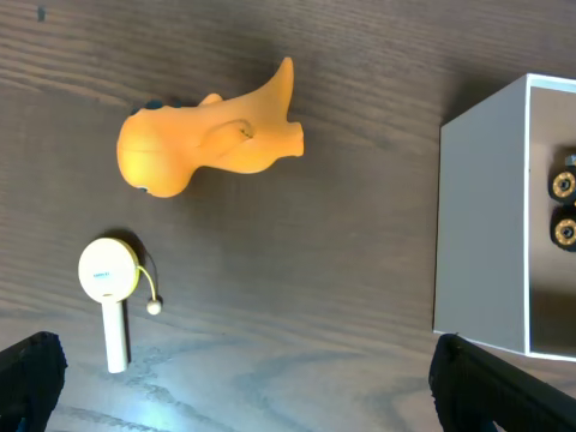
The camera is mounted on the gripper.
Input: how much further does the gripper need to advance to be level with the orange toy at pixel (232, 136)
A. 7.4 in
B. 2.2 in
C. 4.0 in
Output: A
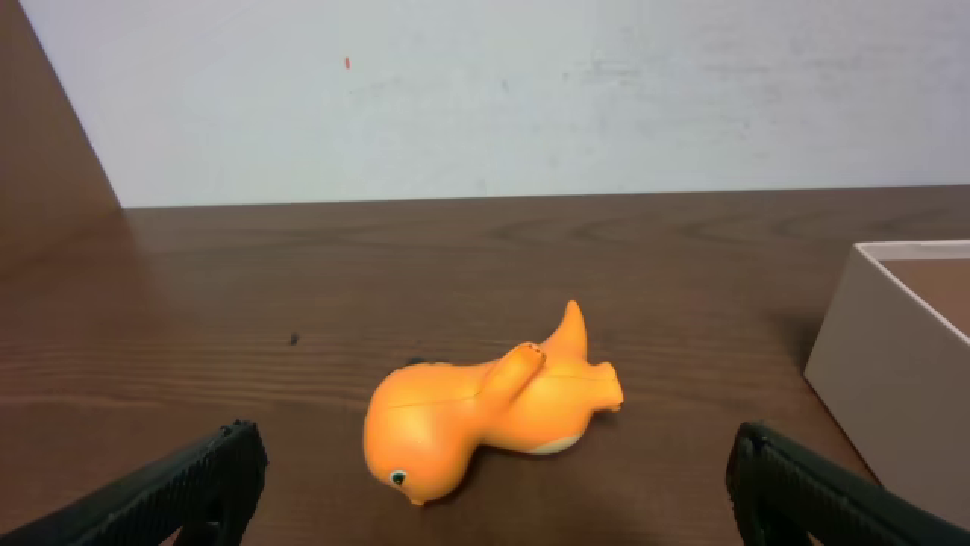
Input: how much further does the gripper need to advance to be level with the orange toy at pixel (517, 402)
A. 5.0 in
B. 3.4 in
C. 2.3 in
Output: A
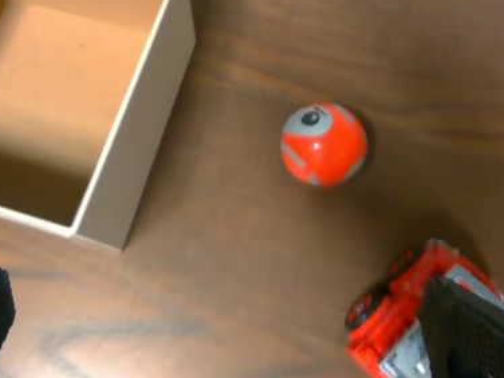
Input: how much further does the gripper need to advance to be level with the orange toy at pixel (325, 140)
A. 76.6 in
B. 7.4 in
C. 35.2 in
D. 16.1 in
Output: B
